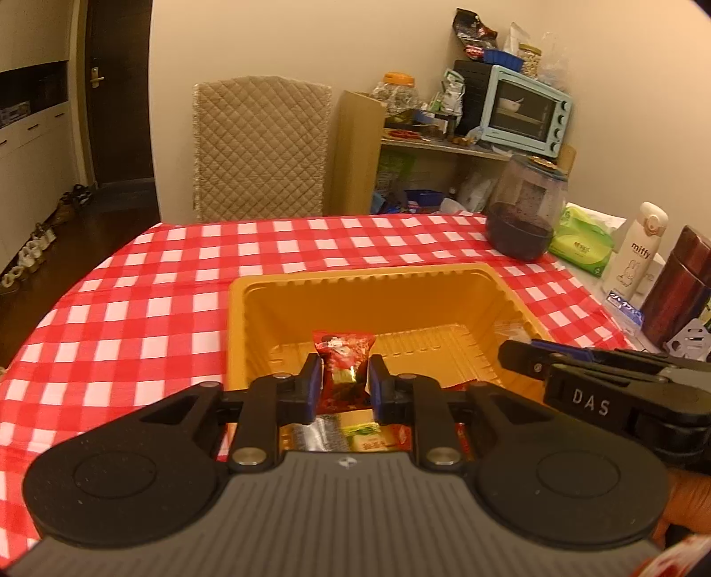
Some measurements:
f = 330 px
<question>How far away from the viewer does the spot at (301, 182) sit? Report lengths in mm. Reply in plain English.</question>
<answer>It's roughly 1082 mm from the lens.</answer>
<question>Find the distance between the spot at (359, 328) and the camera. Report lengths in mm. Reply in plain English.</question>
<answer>Close to 338 mm.</answer>
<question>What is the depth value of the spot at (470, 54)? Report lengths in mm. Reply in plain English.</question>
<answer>The spot at (470, 54) sits about 1009 mm away.</answer>
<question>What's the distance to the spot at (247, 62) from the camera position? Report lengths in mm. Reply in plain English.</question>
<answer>About 978 mm from the camera.</answer>
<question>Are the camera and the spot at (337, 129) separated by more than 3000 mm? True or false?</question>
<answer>False.</answer>
